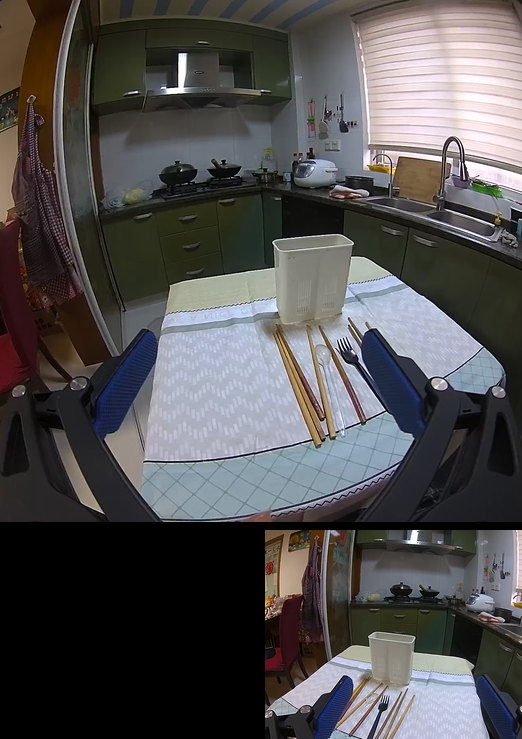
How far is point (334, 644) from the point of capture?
4.765 feet

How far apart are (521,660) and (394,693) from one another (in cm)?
71.0

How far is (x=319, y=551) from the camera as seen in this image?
3.928ft

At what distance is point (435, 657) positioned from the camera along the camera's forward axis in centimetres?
68.1

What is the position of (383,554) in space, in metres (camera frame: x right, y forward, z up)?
(-0.185, 2.191, 1.271)

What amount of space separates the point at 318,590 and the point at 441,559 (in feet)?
6.344

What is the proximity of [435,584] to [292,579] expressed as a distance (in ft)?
8.812

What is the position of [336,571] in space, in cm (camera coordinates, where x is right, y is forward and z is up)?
(-60.3, 139.5, 64.5)

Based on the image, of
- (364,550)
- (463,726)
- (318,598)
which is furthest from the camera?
(364,550)

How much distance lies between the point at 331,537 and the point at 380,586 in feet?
4.281

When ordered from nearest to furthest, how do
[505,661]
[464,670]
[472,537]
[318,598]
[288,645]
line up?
[464,670] < [505,661] < [288,645] < [318,598] < [472,537]

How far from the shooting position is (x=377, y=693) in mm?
449

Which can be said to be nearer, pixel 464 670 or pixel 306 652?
pixel 464 670

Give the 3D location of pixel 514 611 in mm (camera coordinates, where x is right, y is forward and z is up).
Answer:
(1287, 1224, 259)

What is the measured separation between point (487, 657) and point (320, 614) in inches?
58.92

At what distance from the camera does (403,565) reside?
2.241 meters

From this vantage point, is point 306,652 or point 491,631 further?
point 306,652

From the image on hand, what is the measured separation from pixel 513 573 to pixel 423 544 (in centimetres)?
118.9

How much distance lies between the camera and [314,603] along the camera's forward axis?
1289 millimetres

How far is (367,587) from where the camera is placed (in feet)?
7.710

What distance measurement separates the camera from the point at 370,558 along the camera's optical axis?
7.262 ft

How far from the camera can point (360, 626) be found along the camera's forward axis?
2.002 metres

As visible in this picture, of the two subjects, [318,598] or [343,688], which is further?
[318,598]
